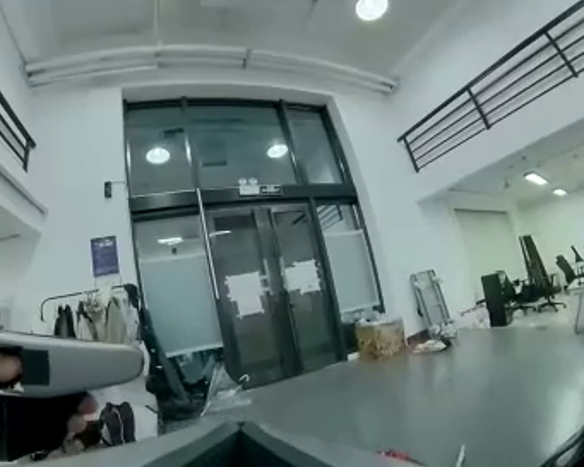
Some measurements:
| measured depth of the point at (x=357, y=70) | 467.2 cm |
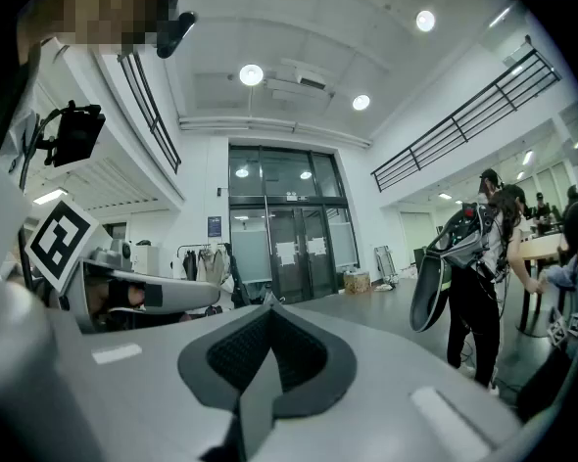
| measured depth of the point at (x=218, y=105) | 334.6 cm |
